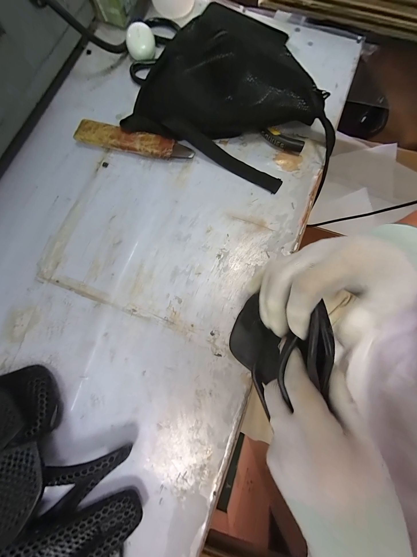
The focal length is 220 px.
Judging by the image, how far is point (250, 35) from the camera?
0.28 metres

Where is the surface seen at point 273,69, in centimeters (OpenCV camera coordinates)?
(8.8, -28.0, 29.2)

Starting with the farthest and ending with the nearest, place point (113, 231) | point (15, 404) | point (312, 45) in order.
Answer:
point (312, 45) > point (113, 231) > point (15, 404)

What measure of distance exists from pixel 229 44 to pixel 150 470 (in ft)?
1.79

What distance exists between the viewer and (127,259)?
31.5 centimetres

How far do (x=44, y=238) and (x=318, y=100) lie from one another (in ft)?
1.45

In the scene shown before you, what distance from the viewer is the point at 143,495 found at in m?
0.26

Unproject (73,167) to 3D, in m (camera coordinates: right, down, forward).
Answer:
(-0.216, -0.177, 0.348)

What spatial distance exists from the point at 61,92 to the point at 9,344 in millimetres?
406

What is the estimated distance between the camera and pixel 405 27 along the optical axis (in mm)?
375

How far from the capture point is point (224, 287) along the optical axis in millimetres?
308

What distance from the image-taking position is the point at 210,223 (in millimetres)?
327

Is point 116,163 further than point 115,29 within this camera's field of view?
No

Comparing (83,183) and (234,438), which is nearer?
(234,438)

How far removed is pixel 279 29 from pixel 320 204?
0.45m

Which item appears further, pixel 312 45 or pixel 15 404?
pixel 312 45

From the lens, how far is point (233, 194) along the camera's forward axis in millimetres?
335

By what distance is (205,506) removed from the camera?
255 millimetres

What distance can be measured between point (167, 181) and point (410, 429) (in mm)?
449

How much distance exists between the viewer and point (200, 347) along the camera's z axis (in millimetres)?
293

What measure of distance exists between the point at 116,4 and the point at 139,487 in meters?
0.73

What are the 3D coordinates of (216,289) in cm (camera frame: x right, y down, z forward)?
(1.2, 1.5, 30.7)

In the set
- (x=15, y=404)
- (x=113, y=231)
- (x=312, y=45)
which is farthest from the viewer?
(x=312, y=45)
